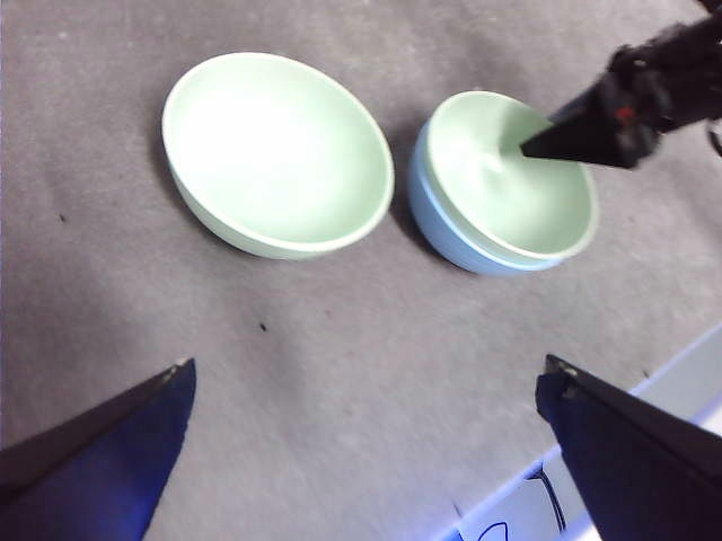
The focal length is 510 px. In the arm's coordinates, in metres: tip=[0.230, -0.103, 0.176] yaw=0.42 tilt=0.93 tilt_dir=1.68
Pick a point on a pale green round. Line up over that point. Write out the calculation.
Pale green round: at (282, 163)
Where the gripper would land: (247, 470)
Gap right in the picture ≈ -0.001 m
Gap up in the picture ≈ 0.197 m
Picture right, in the arm's axes = (cos(yaw), sin(yaw)) = (cos(0.42), sin(0.42)) = (0.913, 0.408)
Picture up, in the arm's axes = (-sin(yaw), cos(yaw)) = (-0.408, 0.913)
Move = gap right · picture right + gap up · picture up = -0.001 · (0.913, 0.408) + 0.197 · (-0.408, 0.913) = (-0.081, 0.179) m
New position = tip + move = (0.230, -0.103) + (-0.081, 0.179) = (0.149, 0.076) m
Length of the move = √((-0.081)² + 0.179²) = 0.196 m
Lined up before the move (within 0.02 m)? 0.196 ≥ 0.02, so no
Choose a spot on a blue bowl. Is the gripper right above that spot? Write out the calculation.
Blue bowl: at (434, 222)
Where the gripper would land: (247, 470)
Gap right in the picture ≈ 0.101 m
Gap up in the picture ≈ 0.158 m
Picture right, in the arm's axes = (cos(yaw), sin(yaw)) = (cos(0.42), sin(0.42)) = (0.913, 0.408)
Picture up, in the arm's axes = (-sin(yaw), cos(yaw)) = (-0.408, 0.913)
Move = gap right · picture right + gap up · picture up = 0.101 · (0.913, 0.408) + 0.158 · (-0.408, 0.913) = (0.028, 0.185) m
New position = tip + move = (0.230, -0.103) + (0.028, 0.185) = (0.258, 0.082) m
Length of the move = √(0.028² + 0.185²) = 0.187 m
Lined up (within 0.02 m)? 0.187 ≥ 0.02, so no
